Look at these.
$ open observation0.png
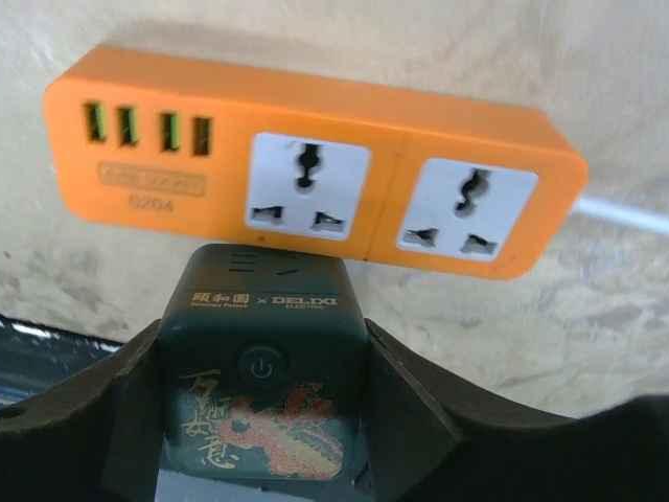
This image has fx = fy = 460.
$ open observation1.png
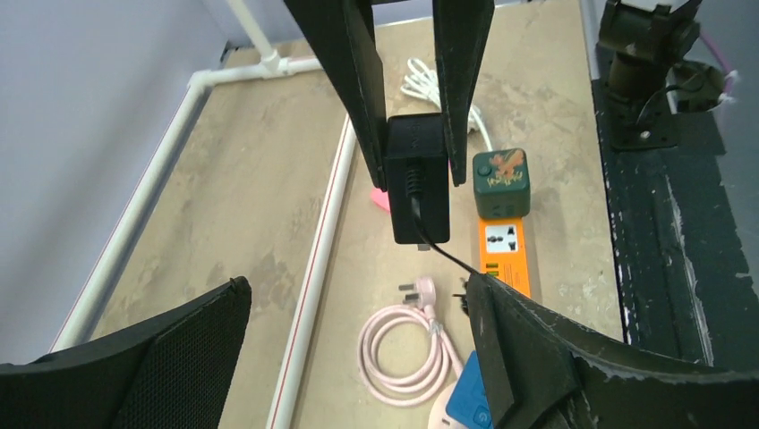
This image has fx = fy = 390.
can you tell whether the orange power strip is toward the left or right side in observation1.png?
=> Right.
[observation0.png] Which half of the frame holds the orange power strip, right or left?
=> Left.
